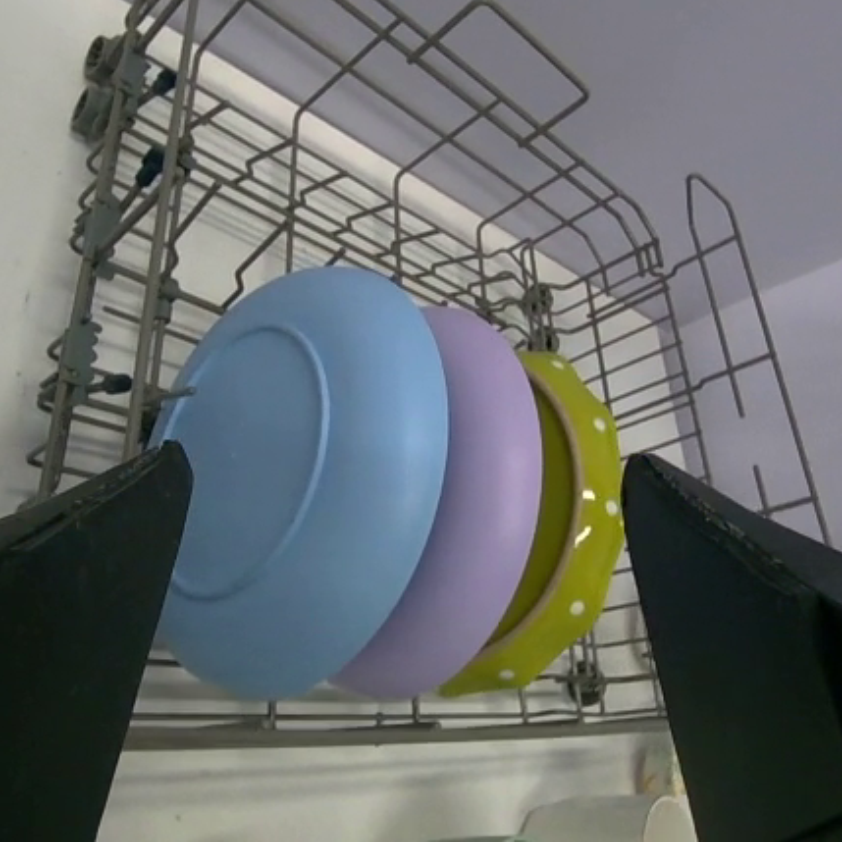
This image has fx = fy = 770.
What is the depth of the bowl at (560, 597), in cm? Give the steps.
True size ~ 15.2 cm
Edge pixels: (514, 688), (588, 389)
Size in pixels = sqrt((588 - 514)**2 + (688 - 389)**2) = 308 px
Depth = focal length * true size / size in pixels = 770 * 15.2 / 308 = 38.0 cm
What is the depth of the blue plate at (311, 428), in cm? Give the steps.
True size ~ 17.9 cm
Edge pixels: (294, 273), (310, 688)
Size in pixels = sqrt((310 - 294)**2 + (688 - 273)**2) = 415 px
Depth = focal length * true size / size in pixels = 770 * 17.9 / 415 = 33.2 cm
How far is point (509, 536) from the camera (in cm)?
30.9
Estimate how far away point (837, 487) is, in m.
0.903
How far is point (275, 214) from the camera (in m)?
0.587
